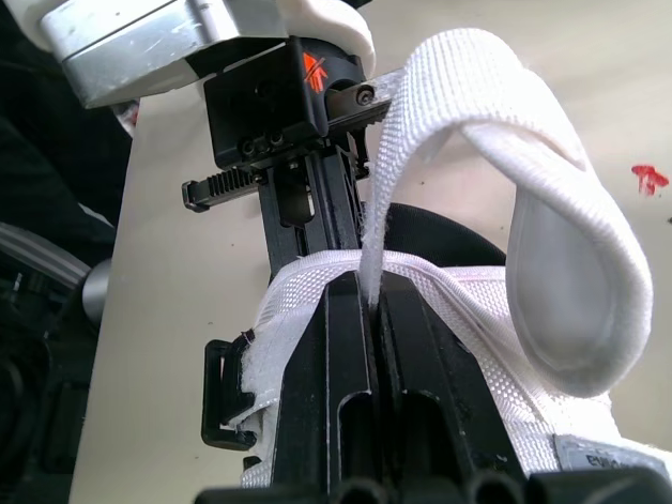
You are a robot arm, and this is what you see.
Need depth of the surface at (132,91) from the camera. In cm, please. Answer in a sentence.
It's about 8.0 cm away.
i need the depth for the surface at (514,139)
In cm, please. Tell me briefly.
Maybe 6.3 cm.
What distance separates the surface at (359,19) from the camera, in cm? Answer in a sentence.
Its depth is about 13.2 cm.
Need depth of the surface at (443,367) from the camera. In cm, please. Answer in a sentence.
The surface at (443,367) sits about 6.5 cm away.
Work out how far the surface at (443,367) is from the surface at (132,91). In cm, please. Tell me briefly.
approx 7.6 cm
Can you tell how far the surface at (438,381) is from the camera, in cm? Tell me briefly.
About 6.3 cm from the camera.
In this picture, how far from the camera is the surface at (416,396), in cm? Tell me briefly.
Close to 6.1 cm.
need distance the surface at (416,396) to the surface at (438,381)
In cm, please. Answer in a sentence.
The distance is about 0.4 cm.
